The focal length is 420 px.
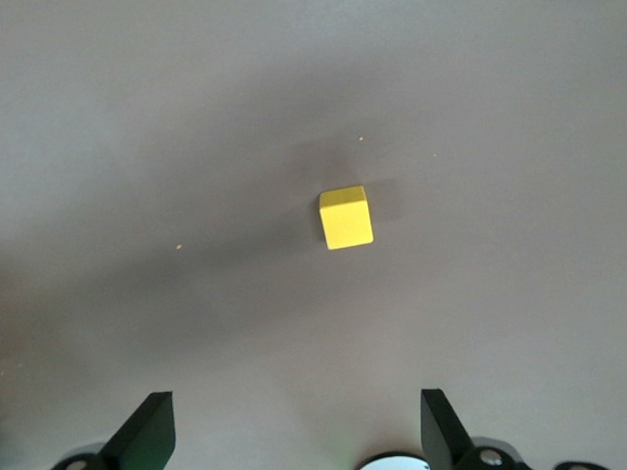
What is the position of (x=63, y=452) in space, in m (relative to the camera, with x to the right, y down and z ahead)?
(-0.406, 0.352, 0.676)

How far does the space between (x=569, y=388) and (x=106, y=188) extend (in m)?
0.677

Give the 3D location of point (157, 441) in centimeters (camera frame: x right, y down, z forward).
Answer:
(-5.1, 6.7, 13.5)

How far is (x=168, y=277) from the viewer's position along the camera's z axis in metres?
0.528

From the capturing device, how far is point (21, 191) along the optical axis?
0.484 metres

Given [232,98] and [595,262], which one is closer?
[232,98]

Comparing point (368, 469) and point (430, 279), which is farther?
point (368, 469)

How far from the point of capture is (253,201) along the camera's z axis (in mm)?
483

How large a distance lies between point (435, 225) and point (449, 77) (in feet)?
0.535

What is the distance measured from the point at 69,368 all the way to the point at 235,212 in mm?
354

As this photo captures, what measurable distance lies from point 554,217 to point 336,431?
0.440m

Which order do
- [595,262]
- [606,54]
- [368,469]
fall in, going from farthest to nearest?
[368,469] > [595,262] > [606,54]

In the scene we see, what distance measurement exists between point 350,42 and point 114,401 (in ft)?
1.930

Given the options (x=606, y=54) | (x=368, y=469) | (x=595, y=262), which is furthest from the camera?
(x=368, y=469)

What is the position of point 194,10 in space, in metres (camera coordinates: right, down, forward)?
(-0.112, -0.212, 0.402)

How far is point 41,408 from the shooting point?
2.083 feet

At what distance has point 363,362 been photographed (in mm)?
579

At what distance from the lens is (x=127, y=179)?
0.475 m

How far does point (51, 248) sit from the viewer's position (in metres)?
0.515

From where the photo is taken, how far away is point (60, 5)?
0.404 meters

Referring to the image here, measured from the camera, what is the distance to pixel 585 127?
0.435 m

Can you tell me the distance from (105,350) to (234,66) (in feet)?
1.381

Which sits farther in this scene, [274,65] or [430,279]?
[430,279]
